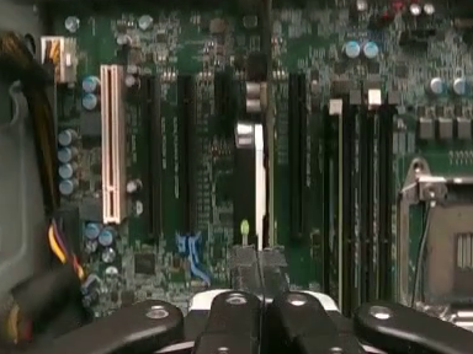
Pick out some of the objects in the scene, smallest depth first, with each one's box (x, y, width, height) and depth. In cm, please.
- black RAM module: [374, 104, 23, 196]; 25.9 cm
- blue cable: [176, 232, 35, 52]; 26.7 cm
- black RAM module: [321, 108, 19, 191]; 26.8 cm
- black RAM module: [357, 109, 20, 195]; 27.0 cm
- black RAM module: [338, 98, 23, 218]; 27.0 cm

